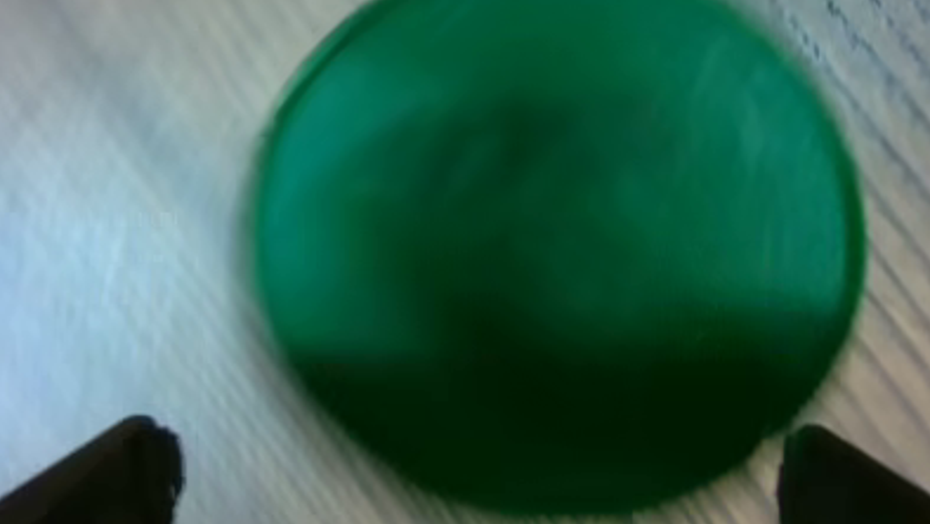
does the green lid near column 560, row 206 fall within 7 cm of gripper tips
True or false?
True.
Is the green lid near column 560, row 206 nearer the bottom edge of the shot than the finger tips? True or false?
False.
